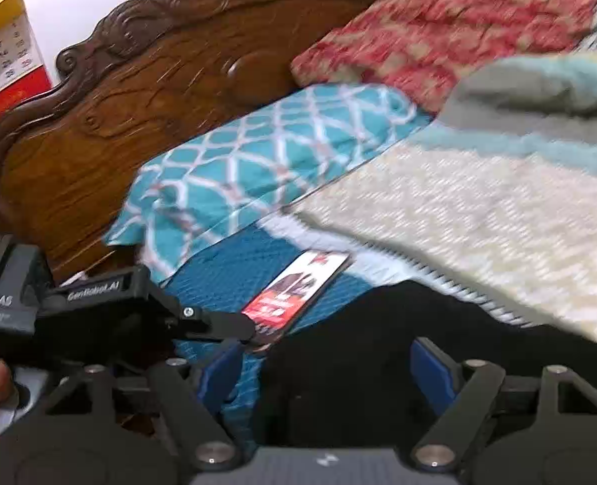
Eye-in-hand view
<question>Point to a cream zigzag blanket, then give the depth in inches. It may not be in the frame, in which case answer "not visible".</question>
<answer>532,226, 13.9 in</answer>
<question>Point to a red patterned pillow. It may not be in the frame, in which case answer "not visible".</question>
<answer>433,35</answer>
<question>Depth-wise, point 112,146 or point 387,90: which comes first?</question>
<answer>point 387,90</answer>
<question>Give a pixel on a carved wooden headboard, and its distance along the optical axis in inches. It may not be in the frame, in which case answer "not visible".</question>
<answer>133,85, 38.0 in</answer>
<question>Depth estimate for point 356,81, please. (in inches) Digits only.</question>
<answer>36.4</answer>
